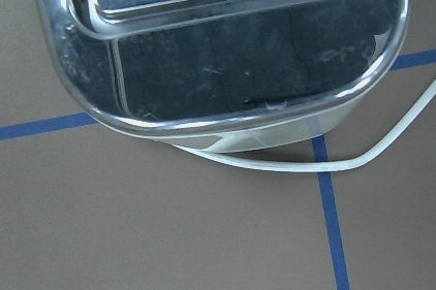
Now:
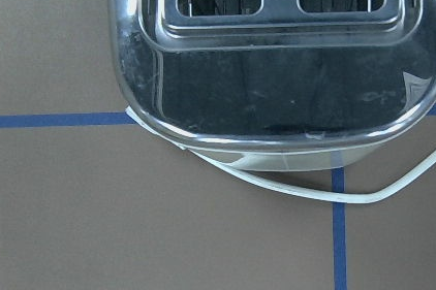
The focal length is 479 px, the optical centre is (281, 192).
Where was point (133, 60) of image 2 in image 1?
[72, 54]
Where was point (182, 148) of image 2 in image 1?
[152, 140]
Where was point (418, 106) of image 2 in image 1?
[382, 58]
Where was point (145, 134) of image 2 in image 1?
[115, 131]
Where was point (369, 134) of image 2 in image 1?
[336, 96]
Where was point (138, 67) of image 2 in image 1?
[78, 61]
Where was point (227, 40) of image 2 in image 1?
[168, 17]
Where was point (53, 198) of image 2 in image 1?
[32, 210]
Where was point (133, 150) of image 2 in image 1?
[106, 148]
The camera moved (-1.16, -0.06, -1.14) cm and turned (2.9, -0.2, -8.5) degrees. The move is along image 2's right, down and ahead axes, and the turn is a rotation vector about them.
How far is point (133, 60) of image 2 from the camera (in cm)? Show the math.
In image 1: (72, 54)
Lens distortion: small
Without the rotation = (72, 54) rotated by (-2.9, 0.2, 8.5) degrees = (98, 51)
Disparity in x = 98 - 133 = -35 px
Pixels from centre = 98 - 281 = -183 px
Depth = (focal length × move right - pixels from centre × move ahead) / disparity = (479 × (-1.16) - (-183) × (-1.14)) / (-35) = (-555.64 - 208.62) / (-35) = -764.26 / (-35) = 21.8 cm
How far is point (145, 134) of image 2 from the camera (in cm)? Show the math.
In image 1: (115, 131)
Lens distortion: small
Without the rotation = (115, 131) rotated by (-2.9, 0.2, 8.5) degrees = (127, 132)
Disparity in x = 127 - 145 = -18 px
Pixels from centre = 127 - 281 = -154 px
Depth = (focal length × move right - pixels from centre × move ahead) / disparity = (479 × (-1.16) - (-154) × (-1.14)) / (-18) = (-555.64 - 175.56) / (-18) = -731.2 / (-18) = 40.6 cm
